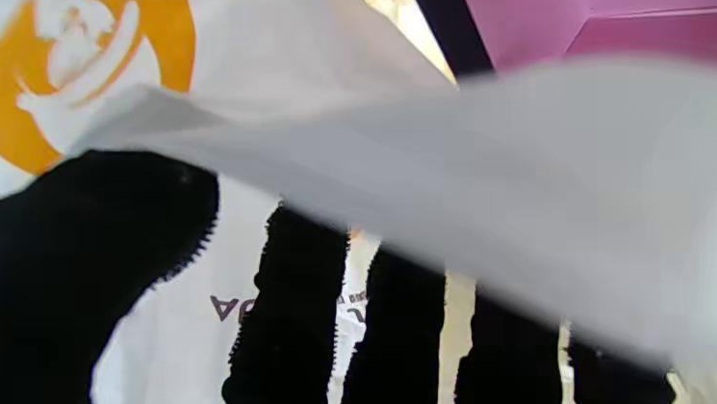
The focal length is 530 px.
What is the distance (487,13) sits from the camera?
175mm

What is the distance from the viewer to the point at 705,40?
18.0 cm

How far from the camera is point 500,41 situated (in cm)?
18.2

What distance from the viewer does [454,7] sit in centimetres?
16.6

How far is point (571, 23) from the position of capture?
209 mm

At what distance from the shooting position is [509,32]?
185 millimetres

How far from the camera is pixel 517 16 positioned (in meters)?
0.186

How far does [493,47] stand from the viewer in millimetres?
180

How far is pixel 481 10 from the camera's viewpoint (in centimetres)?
17.3
